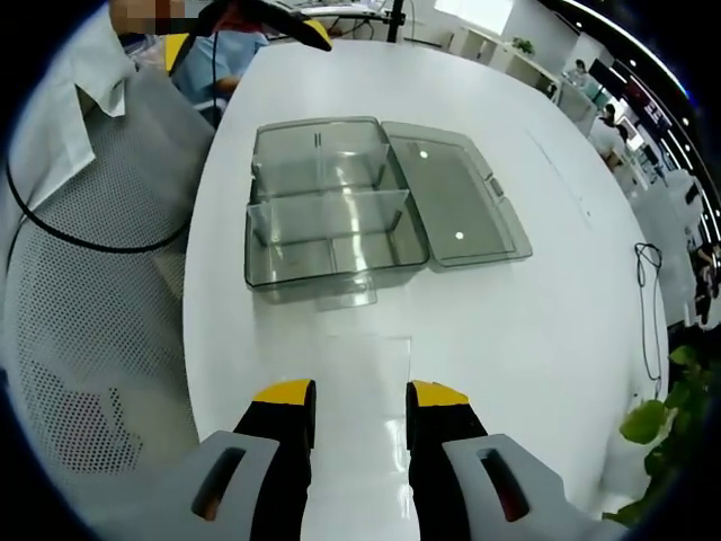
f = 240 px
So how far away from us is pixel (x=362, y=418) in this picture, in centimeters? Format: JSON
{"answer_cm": 14.6}
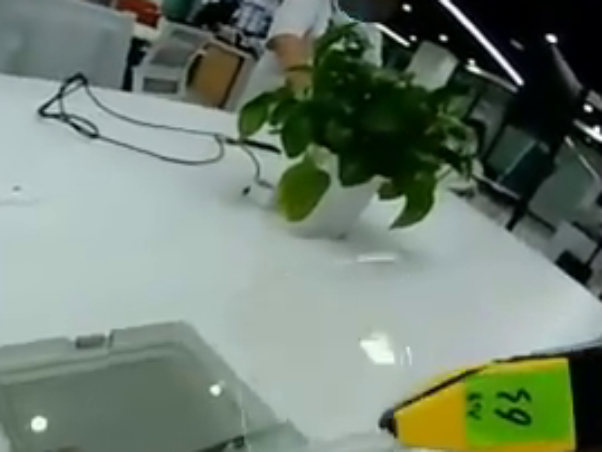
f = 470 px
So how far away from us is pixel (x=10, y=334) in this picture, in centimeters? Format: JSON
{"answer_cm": 28.7}
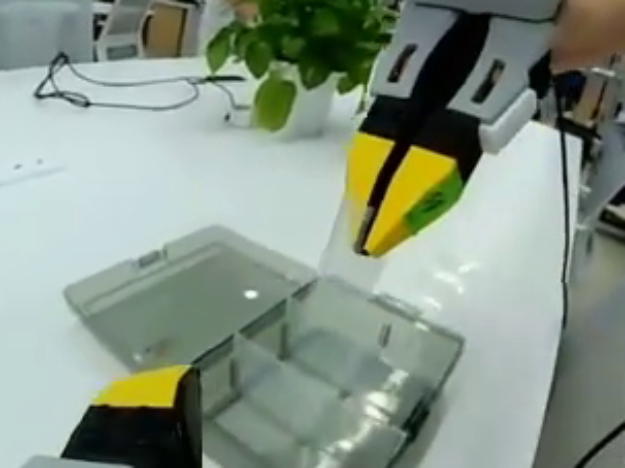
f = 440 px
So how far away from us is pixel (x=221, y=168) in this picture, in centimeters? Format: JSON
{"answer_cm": 57.2}
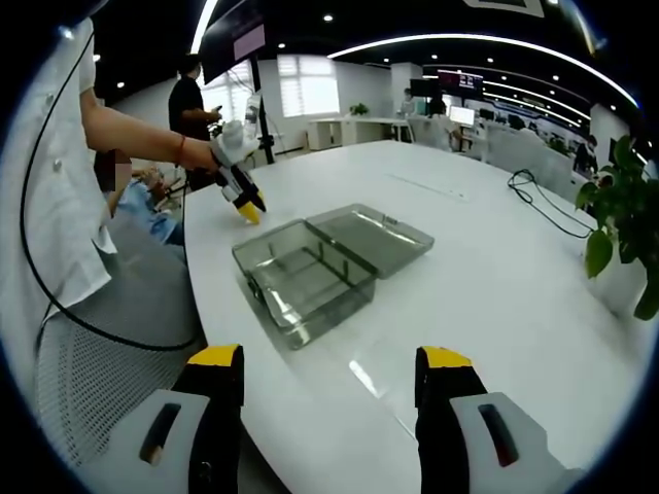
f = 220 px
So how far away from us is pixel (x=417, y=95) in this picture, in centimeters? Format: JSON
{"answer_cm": 280.6}
